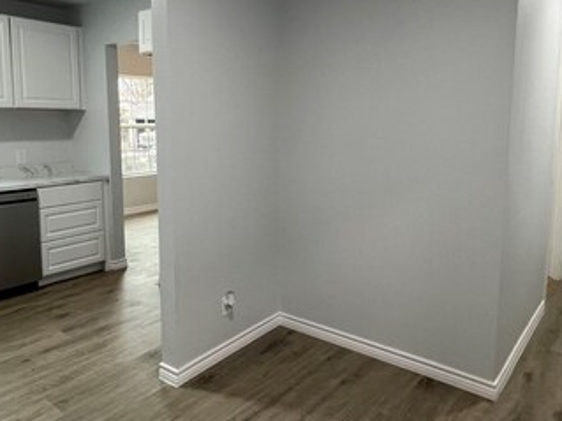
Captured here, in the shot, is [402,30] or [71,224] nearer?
[402,30]

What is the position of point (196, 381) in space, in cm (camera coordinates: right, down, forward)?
(-48, 95, 276)

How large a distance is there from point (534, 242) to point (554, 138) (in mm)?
792

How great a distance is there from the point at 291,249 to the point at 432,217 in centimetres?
101

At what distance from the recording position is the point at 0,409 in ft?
8.04

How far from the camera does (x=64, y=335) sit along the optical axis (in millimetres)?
3259

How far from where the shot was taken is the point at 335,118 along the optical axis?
9.65 ft

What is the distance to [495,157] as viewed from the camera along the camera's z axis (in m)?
2.44

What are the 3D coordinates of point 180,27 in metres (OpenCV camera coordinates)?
(-0.52, -0.94, 2.40)

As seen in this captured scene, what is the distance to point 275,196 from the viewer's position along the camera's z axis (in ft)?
10.7

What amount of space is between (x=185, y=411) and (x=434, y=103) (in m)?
2.04

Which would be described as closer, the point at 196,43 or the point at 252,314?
the point at 196,43

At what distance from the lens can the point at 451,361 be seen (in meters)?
2.77

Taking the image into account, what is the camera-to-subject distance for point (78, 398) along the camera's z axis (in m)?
2.56

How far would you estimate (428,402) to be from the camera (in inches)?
103

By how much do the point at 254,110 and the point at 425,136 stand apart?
103 centimetres

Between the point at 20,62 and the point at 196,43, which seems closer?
the point at 196,43

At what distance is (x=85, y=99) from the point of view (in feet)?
14.9

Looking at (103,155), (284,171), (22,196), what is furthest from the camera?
(103,155)

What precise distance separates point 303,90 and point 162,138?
1012 millimetres

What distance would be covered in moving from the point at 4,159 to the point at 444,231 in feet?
12.7

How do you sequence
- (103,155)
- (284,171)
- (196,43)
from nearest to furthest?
1. (196,43)
2. (284,171)
3. (103,155)

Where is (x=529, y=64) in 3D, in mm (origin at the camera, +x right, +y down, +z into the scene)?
(1293, -774, 2563)
